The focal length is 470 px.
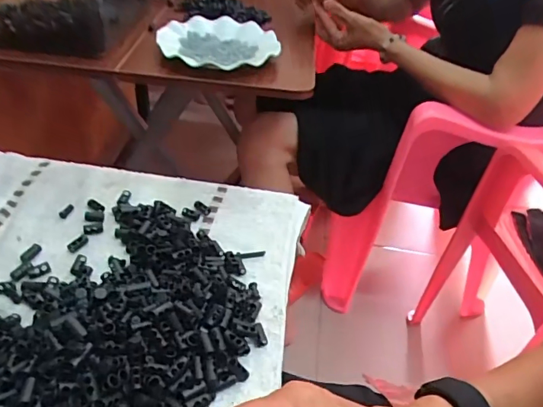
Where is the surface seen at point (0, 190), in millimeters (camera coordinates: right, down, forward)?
(-275, -13, 478)

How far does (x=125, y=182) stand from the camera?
0.52m

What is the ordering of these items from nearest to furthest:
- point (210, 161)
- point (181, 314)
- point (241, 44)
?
point (181, 314) < point (241, 44) < point (210, 161)

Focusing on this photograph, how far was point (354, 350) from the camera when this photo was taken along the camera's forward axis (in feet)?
3.54

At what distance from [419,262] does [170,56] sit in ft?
2.62

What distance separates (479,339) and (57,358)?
1.01m

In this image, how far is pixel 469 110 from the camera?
0.70 m

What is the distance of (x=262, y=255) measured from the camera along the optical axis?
0.45 meters

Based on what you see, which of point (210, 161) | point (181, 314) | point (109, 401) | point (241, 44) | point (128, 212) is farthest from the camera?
point (210, 161)

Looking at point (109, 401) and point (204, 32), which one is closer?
point (109, 401)

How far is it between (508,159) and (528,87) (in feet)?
0.35

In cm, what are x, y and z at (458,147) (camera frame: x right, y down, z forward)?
(30.6, -9.2, 76.7)

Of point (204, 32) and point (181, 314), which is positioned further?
point (204, 32)

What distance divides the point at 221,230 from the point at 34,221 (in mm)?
182

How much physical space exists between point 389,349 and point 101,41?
0.87 metres

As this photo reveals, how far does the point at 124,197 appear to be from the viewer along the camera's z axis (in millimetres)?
485

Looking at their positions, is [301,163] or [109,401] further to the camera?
[301,163]

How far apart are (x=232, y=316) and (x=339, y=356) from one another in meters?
0.76

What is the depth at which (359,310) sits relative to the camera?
107.0cm

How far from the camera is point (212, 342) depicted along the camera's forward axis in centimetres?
35.4

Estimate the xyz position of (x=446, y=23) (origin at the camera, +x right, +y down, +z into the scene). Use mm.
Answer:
(319, -328, 857)

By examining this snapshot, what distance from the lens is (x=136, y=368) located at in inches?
12.76

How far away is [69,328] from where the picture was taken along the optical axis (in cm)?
32.1
